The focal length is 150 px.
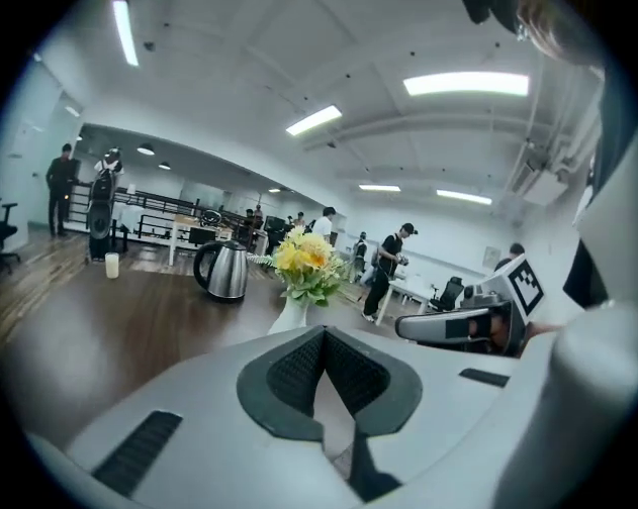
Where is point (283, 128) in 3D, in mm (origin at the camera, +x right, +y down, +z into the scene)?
(-868, -3062, 3046)

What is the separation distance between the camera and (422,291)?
1.935m

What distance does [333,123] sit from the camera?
271.1cm

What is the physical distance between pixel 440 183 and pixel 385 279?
122.03 inches

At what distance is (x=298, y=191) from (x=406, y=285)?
362.6 centimetres

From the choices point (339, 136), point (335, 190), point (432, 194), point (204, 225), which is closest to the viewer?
point (204, 225)

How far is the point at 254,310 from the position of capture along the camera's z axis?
51.6 centimetres

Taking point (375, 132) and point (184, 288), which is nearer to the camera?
point (184, 288)

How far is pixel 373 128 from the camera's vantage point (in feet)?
8.018

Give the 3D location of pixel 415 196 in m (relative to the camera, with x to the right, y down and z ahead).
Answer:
(3.070, -1.871, 4.239)

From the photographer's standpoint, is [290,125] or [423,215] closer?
[290,125]

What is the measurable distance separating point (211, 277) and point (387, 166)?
14.676ft

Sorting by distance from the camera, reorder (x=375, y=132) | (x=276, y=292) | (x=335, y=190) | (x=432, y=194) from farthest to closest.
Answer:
(x=335, y=190) > (x=432, y=194) > (x=375, y=132) > (x=276, y=292)

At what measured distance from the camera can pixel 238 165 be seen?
9.507ft

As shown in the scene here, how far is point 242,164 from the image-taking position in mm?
2942

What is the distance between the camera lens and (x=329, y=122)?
106.31 inches

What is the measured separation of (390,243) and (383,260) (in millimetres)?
278

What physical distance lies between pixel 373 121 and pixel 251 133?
2.596 metres

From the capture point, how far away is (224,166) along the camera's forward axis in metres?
3.458

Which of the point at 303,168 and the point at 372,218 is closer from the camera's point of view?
the point at 303,168

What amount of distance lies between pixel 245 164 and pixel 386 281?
148.51 inches

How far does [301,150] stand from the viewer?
3699 mm

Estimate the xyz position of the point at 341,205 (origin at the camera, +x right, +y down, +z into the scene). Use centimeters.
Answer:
(81.5, -180.8, 542.8)
